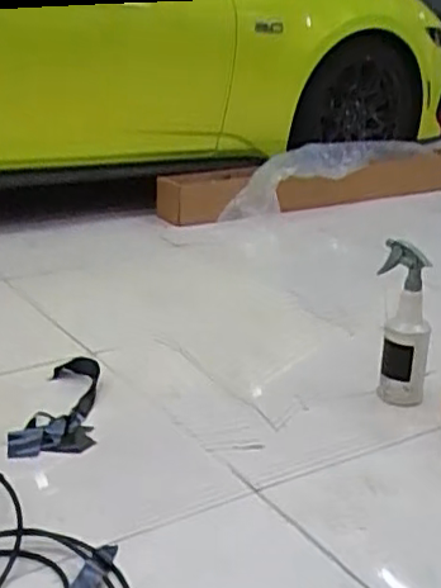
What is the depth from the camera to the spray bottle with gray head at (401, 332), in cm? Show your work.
Opposite edges: (404, 240), (404, 406)
True span across the view ≈ 32.4 cm
Apparent span = 406 - 240 = 166 px
Focal length ≈ 750 px
Distance from the camera = focal length * true span / apparent span = 750 * 32.4 / 166 = 146.4 cm
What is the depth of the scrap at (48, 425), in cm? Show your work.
Opposite edges: (75, 357), (74, 453)
True span across the view ≈ 19.0 cm
Apparent span = sqrt((75 - 74)^2 + (453 - 357)^2) = 96 px
Distance from the camera = focal length * true span / apparent span = 750 * 19.0 / 96 = 148.4 cm
